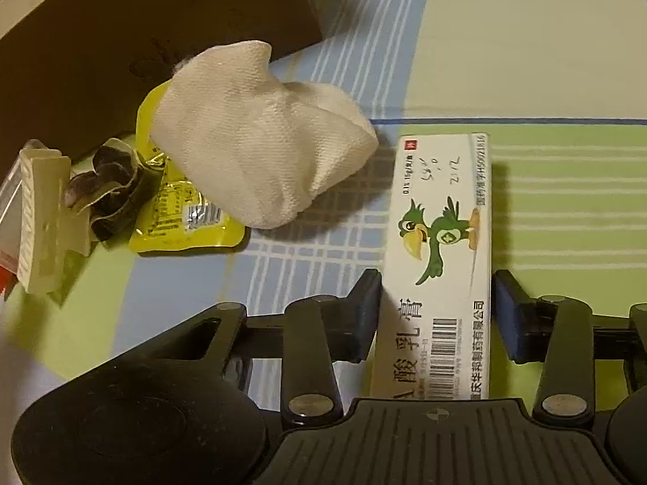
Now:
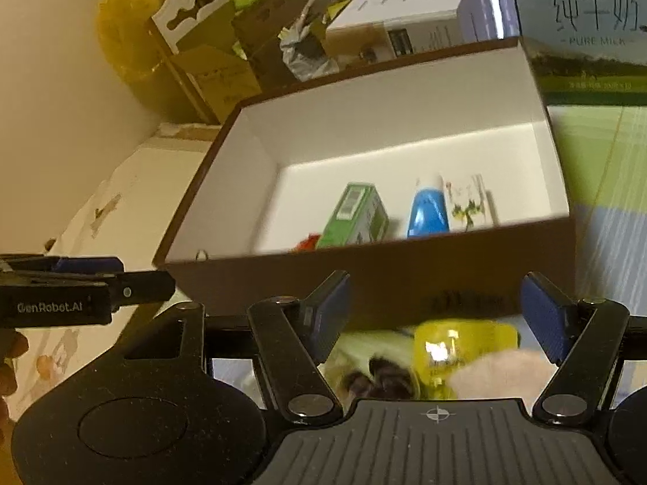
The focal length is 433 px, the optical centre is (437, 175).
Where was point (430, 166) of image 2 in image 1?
out of view
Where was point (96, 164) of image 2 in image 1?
out of view
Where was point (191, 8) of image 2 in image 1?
out of view
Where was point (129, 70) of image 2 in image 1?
out of view
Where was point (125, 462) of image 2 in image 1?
on the gripper
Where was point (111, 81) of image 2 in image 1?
out of view
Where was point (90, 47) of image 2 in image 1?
out of view
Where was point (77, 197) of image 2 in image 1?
out of view
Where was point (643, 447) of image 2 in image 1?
on the gripper
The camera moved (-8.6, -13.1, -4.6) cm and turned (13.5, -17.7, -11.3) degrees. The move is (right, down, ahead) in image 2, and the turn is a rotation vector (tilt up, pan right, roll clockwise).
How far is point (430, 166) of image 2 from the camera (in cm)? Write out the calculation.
In image 1: out of view, so can't triangulate
Estimated depth ≈ 48.7 cm
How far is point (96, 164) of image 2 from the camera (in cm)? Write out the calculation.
In image 1: out of view, so can't triangulate
Estimated depth ≈ 125.1 cm
